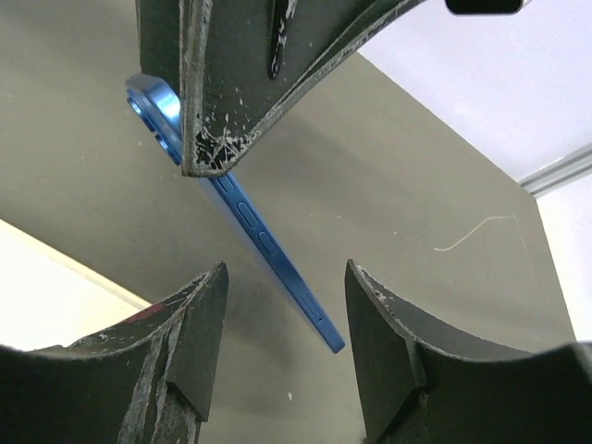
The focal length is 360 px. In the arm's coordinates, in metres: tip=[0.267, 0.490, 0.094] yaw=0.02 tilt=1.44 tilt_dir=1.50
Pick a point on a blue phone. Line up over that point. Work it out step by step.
Blue phone: at (154, 102)
Going straight down, the gripper lands at: (286, 274)
Error right in the image: about -0.069 m
Error up in the image: about 0.027 m
Image right, in the arm's axes = (cos(yaw), sin(yaw)) = (cos(0.02), sin(0.02)) = (1.000, 0.020)
Image up, in the arm's axes = (-sin(yaw), cos(yaw)) = (-0.020, 1.000)
Move = error right * image right + error up * image up = -0.069 * (1.000, 0.020) + 0.027 * (-0.020, 1.000) = (-0.070, 0.026) m
New position = tip + move = (0.267, 0.490) + (-0.070, 0.026) = (0.197, 0.516) m
Distance to move = sqrt((-0.070)^2 + 0.026^2) = 0.075 m
Lined up before the move (within 0.02 m)? 0.075 >= 0.02, so no
